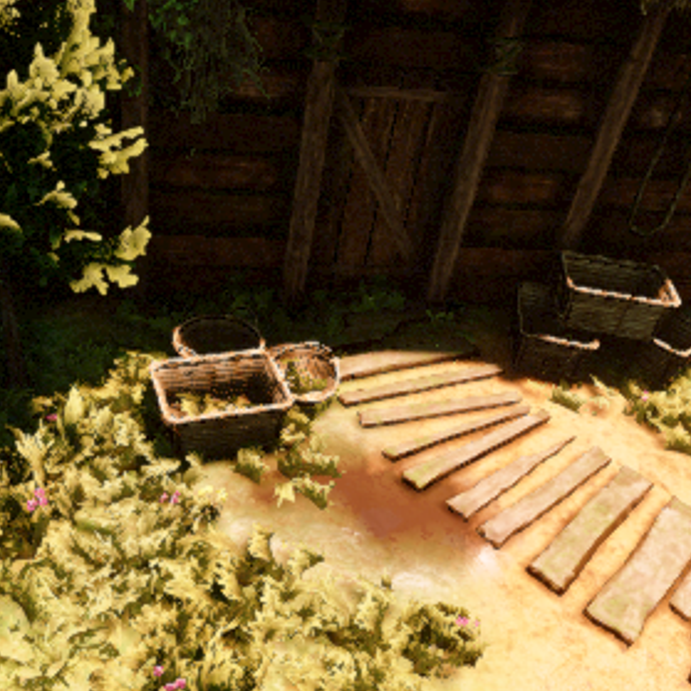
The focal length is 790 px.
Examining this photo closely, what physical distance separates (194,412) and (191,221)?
184 cm

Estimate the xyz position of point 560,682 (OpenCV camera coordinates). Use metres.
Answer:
(1.26, 2.00, 4.73)

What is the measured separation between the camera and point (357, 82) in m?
6.54

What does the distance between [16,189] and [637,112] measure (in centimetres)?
520

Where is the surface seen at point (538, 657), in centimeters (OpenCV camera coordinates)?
(116, 190, 485)

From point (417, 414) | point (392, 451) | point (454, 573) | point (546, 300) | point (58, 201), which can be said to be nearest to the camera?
point (58, 201)

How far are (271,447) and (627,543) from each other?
263 centimetres

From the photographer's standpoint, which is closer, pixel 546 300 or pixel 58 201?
pixel 58 201

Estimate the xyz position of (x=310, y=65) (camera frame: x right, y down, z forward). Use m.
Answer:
(-0.29, -2.15, 6.20)

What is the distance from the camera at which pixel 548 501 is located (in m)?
5.86

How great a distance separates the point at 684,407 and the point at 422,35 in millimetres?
3797

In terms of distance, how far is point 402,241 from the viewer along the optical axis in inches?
296

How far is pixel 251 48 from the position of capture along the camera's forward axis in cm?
606

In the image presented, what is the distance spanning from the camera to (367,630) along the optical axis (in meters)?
4.73

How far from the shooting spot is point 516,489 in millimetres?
6000

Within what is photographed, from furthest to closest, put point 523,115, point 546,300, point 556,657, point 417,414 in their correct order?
point 546,300, point 523,115, point 417,414, point 556,657

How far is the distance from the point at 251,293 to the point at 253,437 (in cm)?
197

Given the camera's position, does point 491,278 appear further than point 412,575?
Yes

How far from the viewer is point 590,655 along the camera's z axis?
4.93 metres

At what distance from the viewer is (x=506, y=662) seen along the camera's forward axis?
4.78 m

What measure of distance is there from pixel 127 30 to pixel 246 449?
3180 millimetres

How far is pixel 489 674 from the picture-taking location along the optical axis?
185 inches
